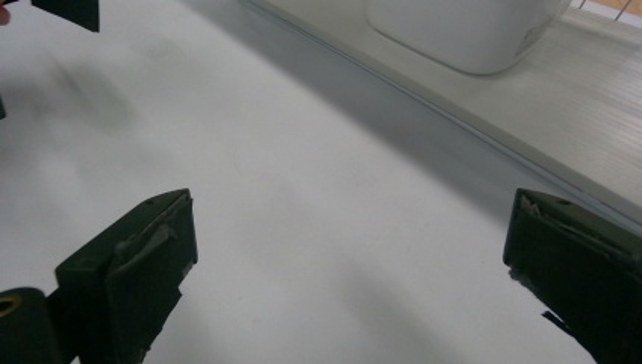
Prompt: Work out how far the spot at pixel 403,317 is from the camera's viewpoint.
[A] 10.1cm
[B] 6.9cm
[C] 22.2cm
[D] 15.0cm
Response: [D] 15.0cm

Prompt: How far away does the spot at pixel 38,20 sit from the point where this was shot?
[A] 21.3cm
[B] 31.9cm
[C] 14.2cm
Response: [B] 31.9cm

Prompt: What's the range from the camera to the spot at pixel 385,106?
[A] 53.5cm
[B] 22.6cm
[C] 14.7cm
[D] 34.8cm
Response: [B] 22.6cm

Prompt: What's the camera's distance to the container located at 461,29?
[A] 39.4cm
[B] 19.5cm
Response: [B] 19.5cm

Prompt: distance the spot at pixel 385,106 and the container located at 461,29
[A] 4.4cm
[B] 6.4cm
Response: [B] 6.4cm

Prompt: Would the spot at pixel 388,28 be more than 10cm from the camera in this shot?
[A] Yes
[B] No
Response: [A] Yes

